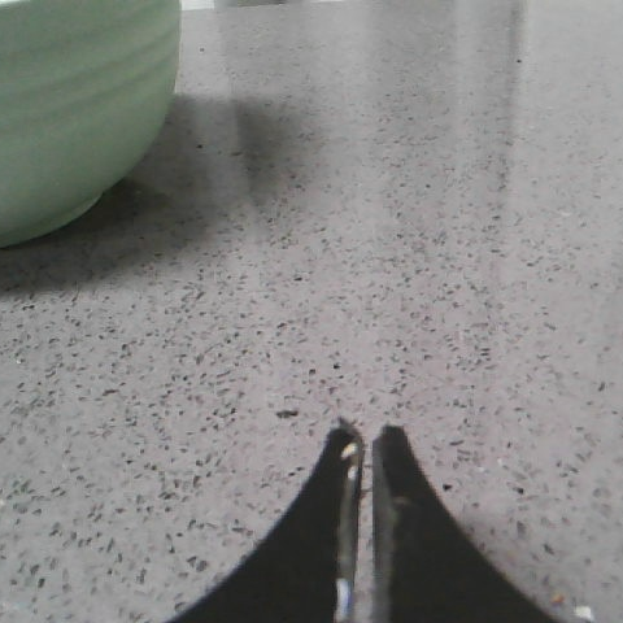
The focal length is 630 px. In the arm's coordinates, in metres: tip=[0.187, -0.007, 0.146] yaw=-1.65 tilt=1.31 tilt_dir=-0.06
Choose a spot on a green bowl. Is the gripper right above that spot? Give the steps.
Green bowl: pixel (38, 117)
Where the gripper would land: (386, 580)
Error right in the image ≈ -0.098 m
Error up in the image ≈ 0.121 m
Image right, in the arm's axes = (cos(yaw), sin(yaw)) = (cos(-1.65), sin(-1.65)) = (-0.079, -0.997)
Image up, in the arm's axes = (-sin(yaw), cos(yaw)) = (0.997, -0.079)
Move = error right × image right + error up × image up = -0.098 × (-0.079, -0.997) + 0.121 × (0.997, -0.079) = (0.128, 0.088) m
New position = tip + move = (0.187, -0.007) + (0.128, 0.088) = (0.315, 0.081) m
Length of the move = √(0.128² + 0.088²) = 0.155 m
Lined up (within 0.02 m)? 0.155 ≥ 0.02, so no
